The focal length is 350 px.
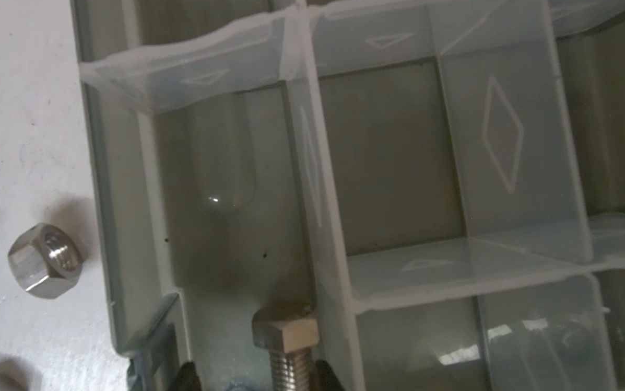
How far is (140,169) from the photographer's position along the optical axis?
12.4 cm

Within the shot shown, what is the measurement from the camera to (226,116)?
0.464 ft

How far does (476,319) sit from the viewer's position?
160 mm

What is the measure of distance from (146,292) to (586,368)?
0.13 meters

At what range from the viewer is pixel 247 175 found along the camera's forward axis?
0.470 ft

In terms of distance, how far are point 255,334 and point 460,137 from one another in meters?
0.11

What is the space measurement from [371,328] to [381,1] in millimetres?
114

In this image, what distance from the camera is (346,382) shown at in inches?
4.14

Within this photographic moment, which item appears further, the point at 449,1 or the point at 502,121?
the point at 502,121

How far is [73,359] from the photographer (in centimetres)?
13.5

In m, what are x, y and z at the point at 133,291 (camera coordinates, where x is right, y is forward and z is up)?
(-0.057, 0.105, -0.029)

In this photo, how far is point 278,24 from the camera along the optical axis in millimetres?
91

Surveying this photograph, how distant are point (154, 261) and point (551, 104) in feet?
0.44

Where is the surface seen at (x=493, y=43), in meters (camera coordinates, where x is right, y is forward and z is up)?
(0.056, 0.121, 0.045)

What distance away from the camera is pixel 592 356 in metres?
0.11

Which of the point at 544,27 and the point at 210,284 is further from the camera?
the point at 210,284

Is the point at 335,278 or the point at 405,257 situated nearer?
the point at 335,278

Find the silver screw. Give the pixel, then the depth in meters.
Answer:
(291, 381), 0.125 meters
